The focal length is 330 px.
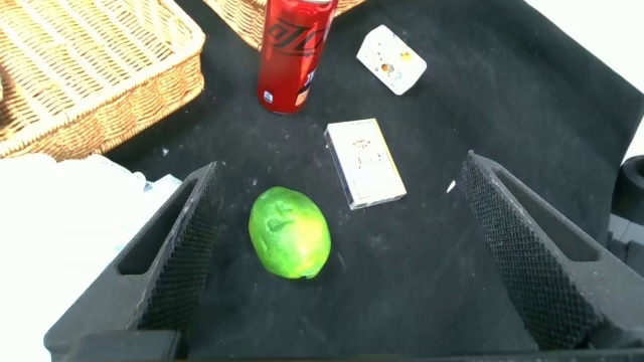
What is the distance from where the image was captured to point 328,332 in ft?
0.936

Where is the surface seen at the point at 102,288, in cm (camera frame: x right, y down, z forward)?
(-4.7, 2.4, 7.2)

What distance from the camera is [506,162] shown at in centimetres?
43.3

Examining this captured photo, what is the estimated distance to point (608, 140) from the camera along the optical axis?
0.512 m

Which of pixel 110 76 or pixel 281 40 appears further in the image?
pixel 110 76

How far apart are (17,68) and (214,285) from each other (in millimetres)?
273

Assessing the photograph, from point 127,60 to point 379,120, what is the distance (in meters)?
0.290

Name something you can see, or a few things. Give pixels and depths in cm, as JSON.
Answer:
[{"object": "lime", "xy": [289, 233], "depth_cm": 25.3}]

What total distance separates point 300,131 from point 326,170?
55 millimetres

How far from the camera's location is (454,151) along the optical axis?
0.418m

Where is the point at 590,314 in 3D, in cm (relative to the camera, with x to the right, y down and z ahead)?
(5.6, 2.8, 6.6)

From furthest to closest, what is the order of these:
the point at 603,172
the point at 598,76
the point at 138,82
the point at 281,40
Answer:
the point at 598,76 > the point at 603,172 > the point at 281,40 > the point at 138,82

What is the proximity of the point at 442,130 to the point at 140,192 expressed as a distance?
1.184ft

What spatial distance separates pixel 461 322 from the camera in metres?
0.322

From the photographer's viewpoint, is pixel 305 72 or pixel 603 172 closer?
pixel 305 72

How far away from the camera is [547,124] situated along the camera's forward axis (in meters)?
0.491

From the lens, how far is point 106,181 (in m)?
0.205

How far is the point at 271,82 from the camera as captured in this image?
334mm
